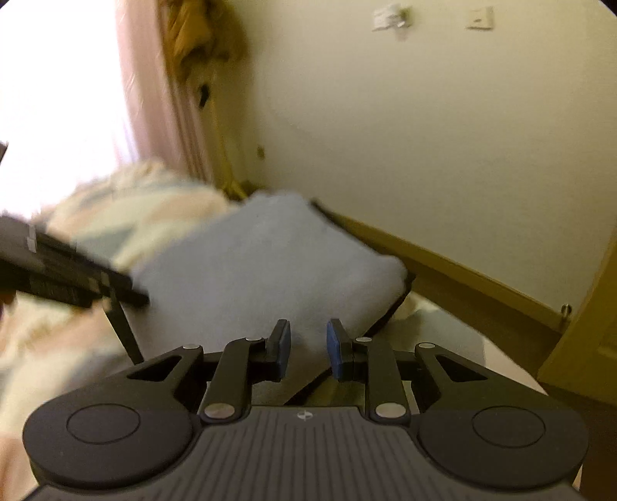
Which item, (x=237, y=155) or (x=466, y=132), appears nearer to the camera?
(x=466, y=132)

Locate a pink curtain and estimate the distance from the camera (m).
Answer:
(154, 96), 1.378 m

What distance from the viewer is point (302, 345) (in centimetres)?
15.6

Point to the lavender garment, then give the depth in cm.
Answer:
[262, 262], 23.6 cm

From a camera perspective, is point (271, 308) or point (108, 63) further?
point (108, 63)

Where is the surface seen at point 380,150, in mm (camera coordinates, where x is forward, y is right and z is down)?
(1129, 317, -474)

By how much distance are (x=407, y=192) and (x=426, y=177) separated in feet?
0.407

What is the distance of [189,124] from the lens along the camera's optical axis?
5.186 feet

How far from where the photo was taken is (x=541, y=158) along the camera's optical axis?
638mm

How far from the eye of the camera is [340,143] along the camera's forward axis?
4.169 feet

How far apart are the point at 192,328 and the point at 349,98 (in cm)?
120.6

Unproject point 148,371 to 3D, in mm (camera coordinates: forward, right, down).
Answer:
(72, -46, 32)

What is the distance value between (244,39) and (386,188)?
4.065 ft

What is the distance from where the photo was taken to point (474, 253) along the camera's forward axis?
1009 mm

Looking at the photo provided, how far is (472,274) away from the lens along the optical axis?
1.040m

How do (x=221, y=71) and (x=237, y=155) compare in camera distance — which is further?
(x=237, y=155)

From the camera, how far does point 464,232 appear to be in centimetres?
100.6

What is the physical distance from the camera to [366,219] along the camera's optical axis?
4.583ft

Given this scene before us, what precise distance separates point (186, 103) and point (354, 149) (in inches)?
43.85
